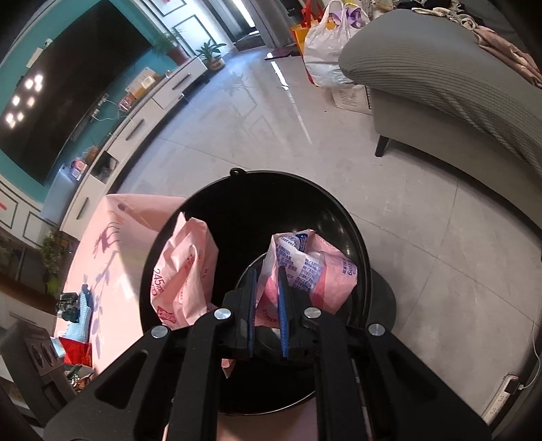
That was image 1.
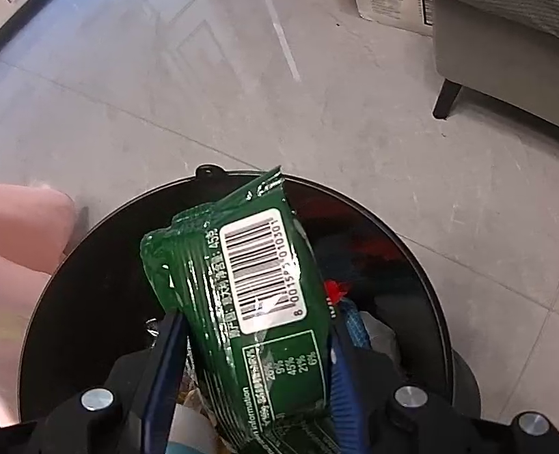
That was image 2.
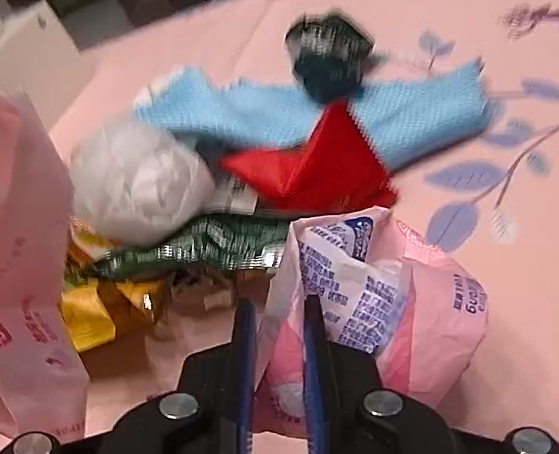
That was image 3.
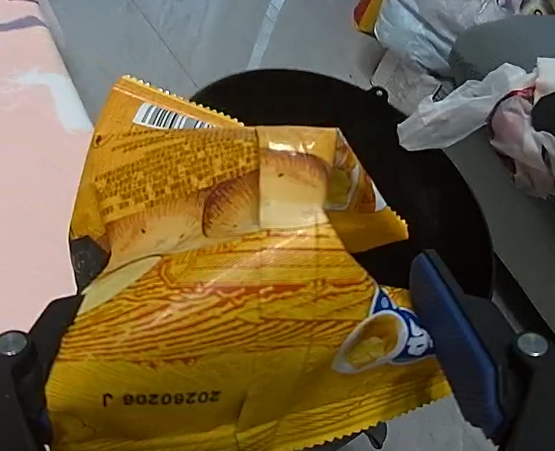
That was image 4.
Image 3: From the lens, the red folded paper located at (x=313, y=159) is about 249 mm away.
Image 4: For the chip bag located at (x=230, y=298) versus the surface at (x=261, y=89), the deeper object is the surface at (x=261, y=89).
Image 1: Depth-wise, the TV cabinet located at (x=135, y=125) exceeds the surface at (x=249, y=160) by 520 mm.
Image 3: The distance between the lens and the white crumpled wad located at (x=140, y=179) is 219 mm.
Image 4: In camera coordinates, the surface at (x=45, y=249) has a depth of 189 mm.
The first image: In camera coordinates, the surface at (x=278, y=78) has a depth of 1151 mm.
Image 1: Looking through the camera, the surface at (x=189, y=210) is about 218 mm away.
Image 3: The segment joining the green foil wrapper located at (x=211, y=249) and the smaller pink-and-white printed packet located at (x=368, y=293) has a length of 124 mm.
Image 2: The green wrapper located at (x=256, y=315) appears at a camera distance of 108 mm.
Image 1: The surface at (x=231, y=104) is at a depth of 1221 mm.
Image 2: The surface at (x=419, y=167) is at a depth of 669 mm.
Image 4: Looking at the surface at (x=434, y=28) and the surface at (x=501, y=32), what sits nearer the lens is the surface at (x=501, y=32).
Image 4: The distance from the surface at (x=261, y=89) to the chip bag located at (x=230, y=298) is 227 mm.
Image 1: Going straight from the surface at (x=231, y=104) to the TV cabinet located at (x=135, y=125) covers 913 mm.
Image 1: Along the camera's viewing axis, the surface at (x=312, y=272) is 119 mm out.
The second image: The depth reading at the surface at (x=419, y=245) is 614 mm.
